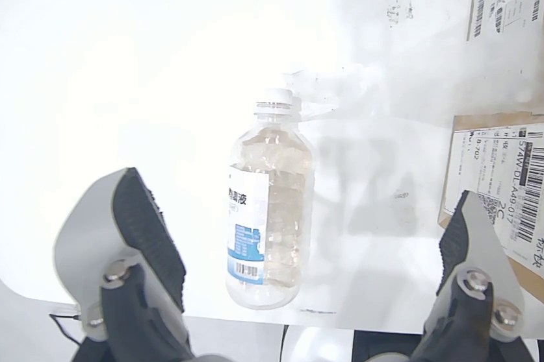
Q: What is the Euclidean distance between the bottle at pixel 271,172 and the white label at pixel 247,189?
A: Approximately 2.2 cm
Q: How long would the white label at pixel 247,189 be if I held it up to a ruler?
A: Approximately 8.9 cm
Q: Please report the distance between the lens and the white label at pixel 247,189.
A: Approximately 23.5 cm
